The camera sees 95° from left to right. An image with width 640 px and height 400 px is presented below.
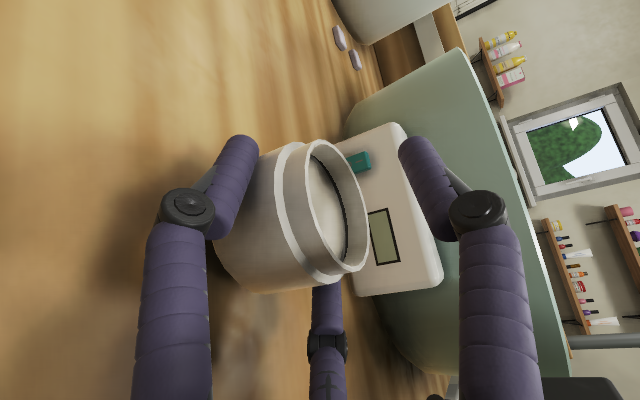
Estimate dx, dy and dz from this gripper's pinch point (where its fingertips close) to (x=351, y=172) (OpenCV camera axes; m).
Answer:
(0.012, -0.013, 0.014)

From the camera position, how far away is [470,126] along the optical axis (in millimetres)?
240

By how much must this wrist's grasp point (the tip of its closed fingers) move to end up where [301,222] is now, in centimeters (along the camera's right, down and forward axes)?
(-1.0, 0.7, -3.0)

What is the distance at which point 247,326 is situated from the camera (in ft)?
0.481

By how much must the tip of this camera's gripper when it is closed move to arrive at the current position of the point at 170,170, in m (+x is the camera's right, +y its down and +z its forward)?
(-0.070, -0.013, 0.003)

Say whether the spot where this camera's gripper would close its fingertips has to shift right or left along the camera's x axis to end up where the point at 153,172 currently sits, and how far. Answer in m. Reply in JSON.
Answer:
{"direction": "left", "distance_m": 0.074}

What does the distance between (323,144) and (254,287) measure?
0.065 m

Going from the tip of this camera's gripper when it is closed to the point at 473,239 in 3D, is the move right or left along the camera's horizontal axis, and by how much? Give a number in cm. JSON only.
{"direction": "right", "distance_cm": 3.5}

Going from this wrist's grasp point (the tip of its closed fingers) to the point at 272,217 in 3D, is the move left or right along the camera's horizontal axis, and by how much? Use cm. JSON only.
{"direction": "left", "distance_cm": 2.0}

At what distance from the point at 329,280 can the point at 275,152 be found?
55 millimetres

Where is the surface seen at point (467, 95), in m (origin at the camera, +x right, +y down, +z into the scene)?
(0.125, -0.088, 0.251)

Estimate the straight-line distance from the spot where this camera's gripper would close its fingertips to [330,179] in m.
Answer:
0.025

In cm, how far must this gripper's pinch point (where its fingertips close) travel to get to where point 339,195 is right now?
2.5

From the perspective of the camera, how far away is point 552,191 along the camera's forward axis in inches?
77.14

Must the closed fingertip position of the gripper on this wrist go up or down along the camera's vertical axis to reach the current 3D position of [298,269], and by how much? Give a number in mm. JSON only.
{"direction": "down", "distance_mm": 25}

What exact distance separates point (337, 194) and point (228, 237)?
0.064 metres

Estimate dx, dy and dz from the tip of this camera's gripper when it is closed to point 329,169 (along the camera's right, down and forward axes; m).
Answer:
(0.001, -0.015, 0.015)

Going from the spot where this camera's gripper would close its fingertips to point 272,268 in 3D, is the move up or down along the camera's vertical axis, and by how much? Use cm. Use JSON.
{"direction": "down", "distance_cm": 2.5}

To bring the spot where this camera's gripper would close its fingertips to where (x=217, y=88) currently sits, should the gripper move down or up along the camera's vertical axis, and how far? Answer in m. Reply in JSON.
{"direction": "up", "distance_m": 0.066}

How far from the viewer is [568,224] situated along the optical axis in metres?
1.865
